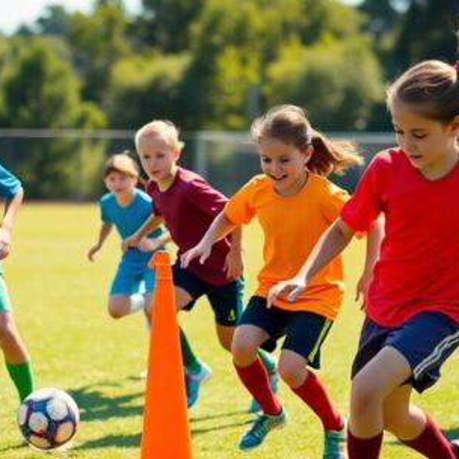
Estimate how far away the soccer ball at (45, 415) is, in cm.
628.1
